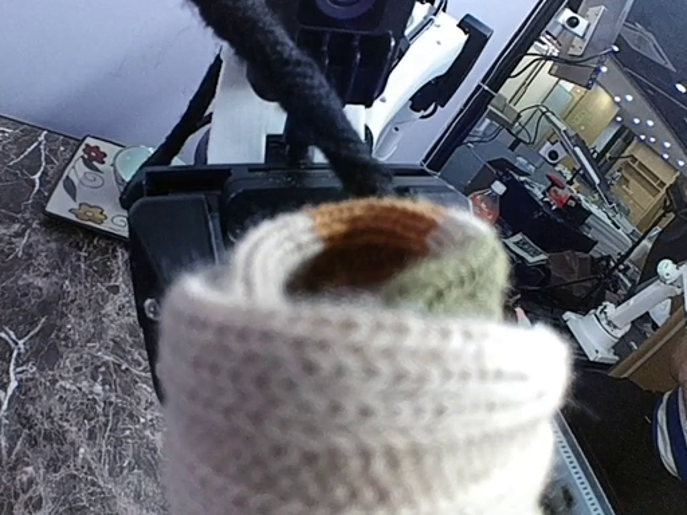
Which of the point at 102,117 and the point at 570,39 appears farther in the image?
the point at 570,39

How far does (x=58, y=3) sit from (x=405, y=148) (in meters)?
0.69

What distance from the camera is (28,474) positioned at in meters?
0.29

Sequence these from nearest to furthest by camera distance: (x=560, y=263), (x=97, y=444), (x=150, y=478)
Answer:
(x=150, y=478) < (x=97, y=444) < (x=560, y=263)

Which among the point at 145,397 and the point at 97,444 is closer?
the point at 97,444

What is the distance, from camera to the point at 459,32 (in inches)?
14.53

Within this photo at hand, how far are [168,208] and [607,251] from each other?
420.8cm

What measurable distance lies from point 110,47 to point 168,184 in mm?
668

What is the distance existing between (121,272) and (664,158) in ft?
17.33

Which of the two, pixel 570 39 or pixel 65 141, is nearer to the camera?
pixel 65 141

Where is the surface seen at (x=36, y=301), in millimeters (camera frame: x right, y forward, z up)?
(-321, 409, -47)

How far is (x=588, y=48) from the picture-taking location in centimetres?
68.2

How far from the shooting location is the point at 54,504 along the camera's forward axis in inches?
11.14

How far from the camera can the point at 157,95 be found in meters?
0.70

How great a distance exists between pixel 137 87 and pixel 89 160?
16.8 centimetres

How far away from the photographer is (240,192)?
12.3 cm

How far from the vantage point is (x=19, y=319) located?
38.2cm

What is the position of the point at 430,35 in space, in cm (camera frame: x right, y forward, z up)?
(7.3, 35.6, 18.8)

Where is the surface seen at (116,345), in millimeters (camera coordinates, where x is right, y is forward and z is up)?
(-235, 432, -91)

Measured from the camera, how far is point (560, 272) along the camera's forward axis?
10.645 ft

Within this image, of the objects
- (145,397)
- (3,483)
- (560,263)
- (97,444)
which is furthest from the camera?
(560,263)

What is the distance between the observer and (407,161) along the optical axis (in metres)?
0.92

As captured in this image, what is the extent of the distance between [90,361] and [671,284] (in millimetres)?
1107
